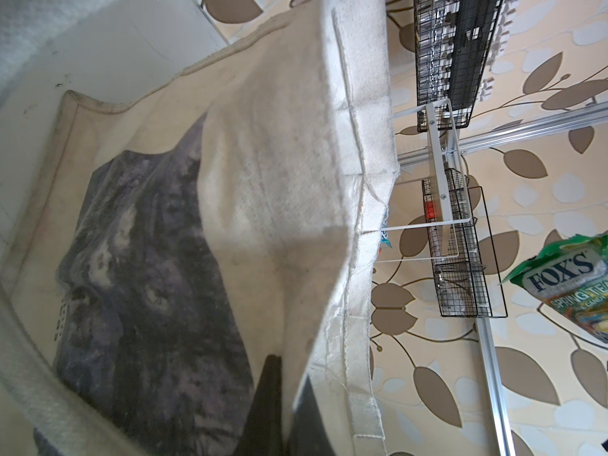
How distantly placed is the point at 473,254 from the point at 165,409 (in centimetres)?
83.6

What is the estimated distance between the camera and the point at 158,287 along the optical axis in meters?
0.14

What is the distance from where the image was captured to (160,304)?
0.449 ft

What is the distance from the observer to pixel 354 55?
0.10 meters

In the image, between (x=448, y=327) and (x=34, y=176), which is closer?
(x=34, y=176)

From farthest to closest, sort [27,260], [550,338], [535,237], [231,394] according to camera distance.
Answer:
1. [535,237]
2. [550,338]
3. [27,260]
4. [231,394]

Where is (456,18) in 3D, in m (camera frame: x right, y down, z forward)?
(0.197, -0.255, 0.343)

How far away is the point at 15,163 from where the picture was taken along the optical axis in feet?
0.65

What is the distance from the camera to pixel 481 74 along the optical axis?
412 mm

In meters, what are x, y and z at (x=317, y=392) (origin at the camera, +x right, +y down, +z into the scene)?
(0.007, 0.082, 0.137)

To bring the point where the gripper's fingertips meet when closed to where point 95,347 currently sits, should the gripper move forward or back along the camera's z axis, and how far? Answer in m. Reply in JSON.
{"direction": "forward", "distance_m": 0.068}

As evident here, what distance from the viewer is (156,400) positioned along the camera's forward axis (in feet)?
0.47

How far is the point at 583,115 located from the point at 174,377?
3.581 ft

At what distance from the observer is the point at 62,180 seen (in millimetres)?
222

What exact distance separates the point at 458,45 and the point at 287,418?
47.8 cm

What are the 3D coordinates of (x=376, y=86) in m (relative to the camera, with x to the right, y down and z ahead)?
(0.031, -0.056, 0.110)

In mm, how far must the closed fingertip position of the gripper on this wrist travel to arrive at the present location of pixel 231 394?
50

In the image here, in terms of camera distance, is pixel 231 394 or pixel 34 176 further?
pixel 34 176

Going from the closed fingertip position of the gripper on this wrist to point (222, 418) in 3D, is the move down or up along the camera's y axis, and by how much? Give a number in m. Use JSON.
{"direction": "down", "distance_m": 0.041}

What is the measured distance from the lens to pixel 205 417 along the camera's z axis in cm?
13.1

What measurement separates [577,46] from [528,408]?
0.77 meters

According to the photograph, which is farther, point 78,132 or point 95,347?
point 78,132

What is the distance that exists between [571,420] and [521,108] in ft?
2.39

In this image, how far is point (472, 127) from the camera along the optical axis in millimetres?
805

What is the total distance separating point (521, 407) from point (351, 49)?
0.90 m

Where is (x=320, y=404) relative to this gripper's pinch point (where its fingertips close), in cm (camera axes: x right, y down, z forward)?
(1.7, 5.5, 7.1)

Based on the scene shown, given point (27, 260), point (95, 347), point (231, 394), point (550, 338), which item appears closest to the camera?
point (231, 394)
